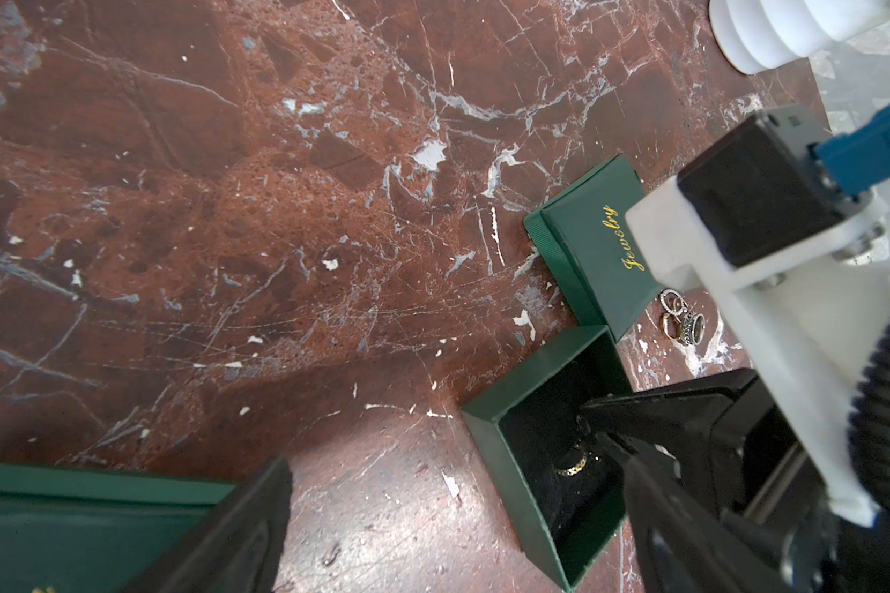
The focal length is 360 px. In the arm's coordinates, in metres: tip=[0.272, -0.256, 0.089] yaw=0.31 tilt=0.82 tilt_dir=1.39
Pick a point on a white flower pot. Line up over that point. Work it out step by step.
White flower pot: at (783, 8)
Where the gripper would land: (382, 430)
Error right in the image: about 0.315 m
Error up in the image: about 0.305 m
Image right, in the arm's axes = (cos(yaw), sin(yaw)) = (cos(0.31), sin(0.31)) = (0.952, 0.305)
Image up, in the arm's axes = (-sin(yaw), cos(yaw)) = (-0.305, 0.952)
Move = error right * image right + error up * image up = 0.315 * (0.952, 0.305) + 0.305 * (-0.305, 0.952) = (0.207, 0.386) m
New position = tip + move = (0.272, -0.256) + (0.207, 0.386) = (0.479, 0.130) m
Distance to move = sqrt(0.207^2 + 0.386^2) = 0.438 m
Lined up to begin with (within 0.02 m)? 0.438 >= 0.02, so no
